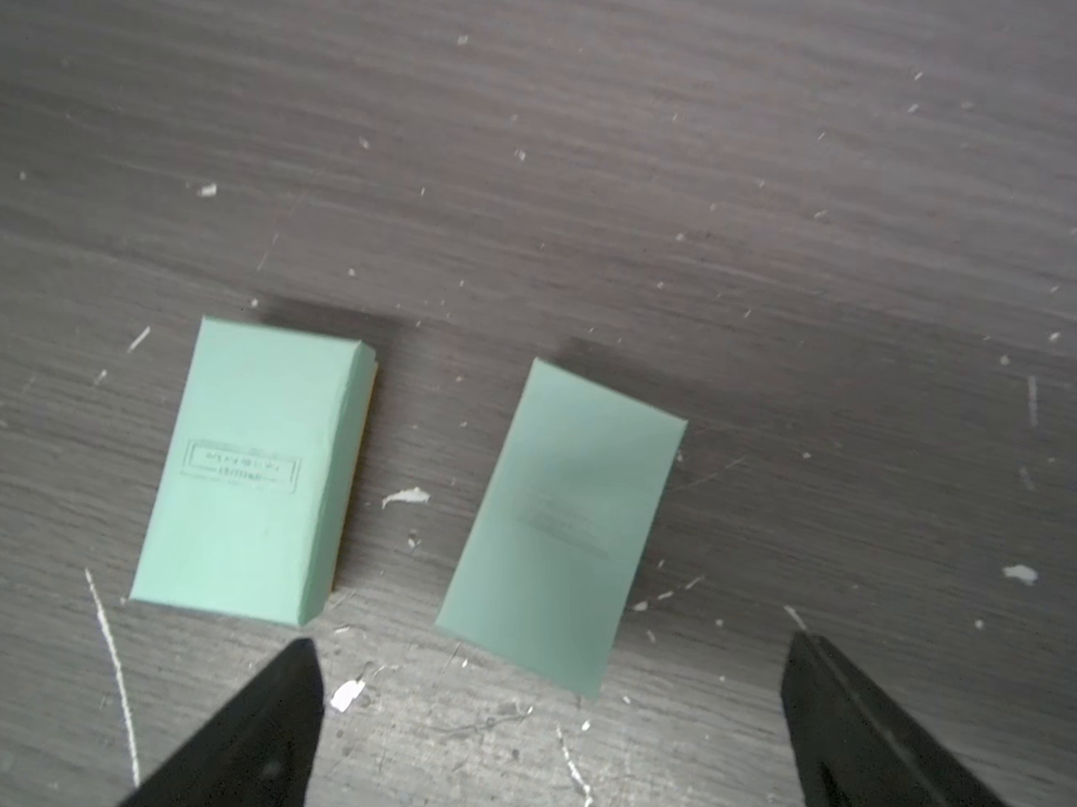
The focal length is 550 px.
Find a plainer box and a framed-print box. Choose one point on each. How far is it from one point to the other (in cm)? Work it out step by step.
Plainer box: pixel (563, 515), depth ≈ 15.6 cm
Framed-print box: pixel (251, 469), depth ≈ 16.4 cm
Offset in the image plane ≈ 9.4 cm
Depth offset = 16.4 − 15.6 = 0.8 cm
Straight-line distance = √(offset in the image plane² + depth offset²) = √(9.4² + 0.8²) = 9.4 cm
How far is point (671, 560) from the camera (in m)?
0.184
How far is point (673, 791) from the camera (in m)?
0.172
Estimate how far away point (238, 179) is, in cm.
21.2
